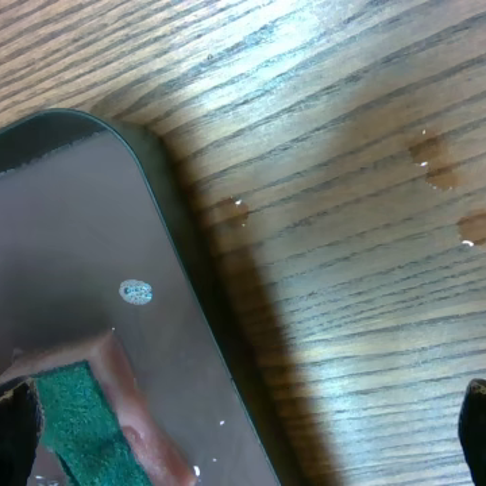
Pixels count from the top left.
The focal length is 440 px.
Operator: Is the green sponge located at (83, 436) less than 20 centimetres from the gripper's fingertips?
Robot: yes
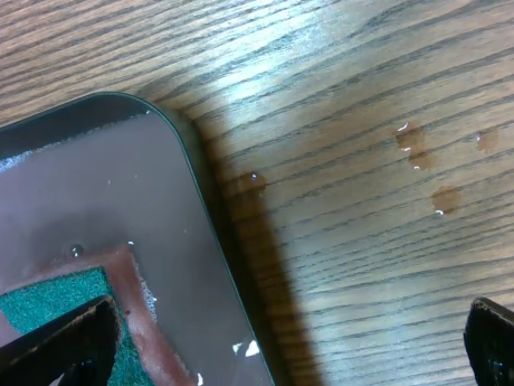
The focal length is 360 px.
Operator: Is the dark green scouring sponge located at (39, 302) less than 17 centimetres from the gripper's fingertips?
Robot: yes
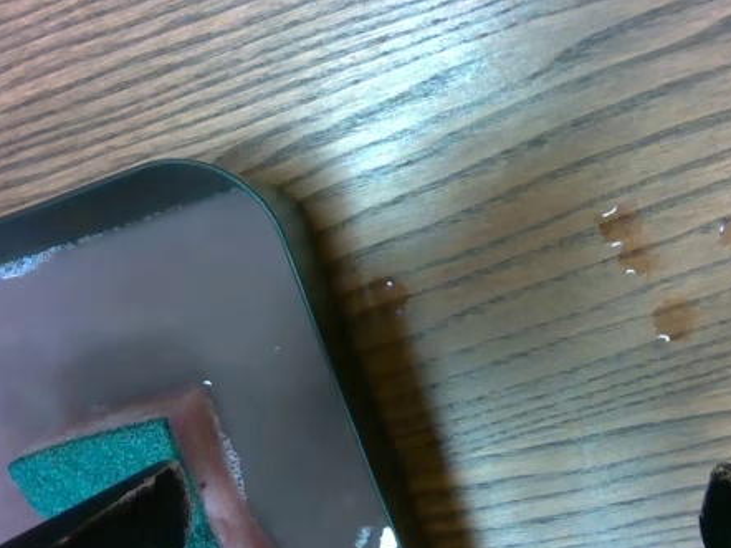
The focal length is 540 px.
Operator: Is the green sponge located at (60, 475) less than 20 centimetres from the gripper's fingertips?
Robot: yes
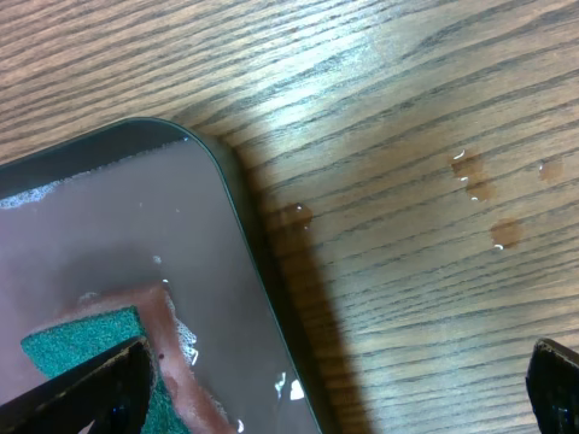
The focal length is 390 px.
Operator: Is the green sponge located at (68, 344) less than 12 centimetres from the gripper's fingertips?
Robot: no
